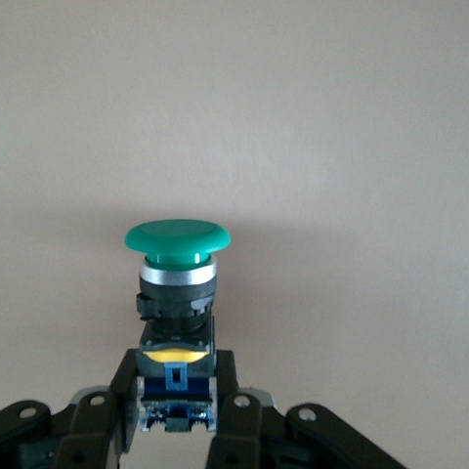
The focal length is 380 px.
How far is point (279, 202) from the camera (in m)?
0.32
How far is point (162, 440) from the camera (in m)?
0.35
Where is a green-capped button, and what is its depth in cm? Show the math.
Location: (179, 244)
Edges: (126, 244), (228, 244)
Size in pixels = 228 - 126 = 102 px
True size ≈ 3.9 cm
Depth = focal length × true size / size in pixels = 380 × 3.9 / 102 = 14.5 cm
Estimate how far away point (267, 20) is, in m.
0.30
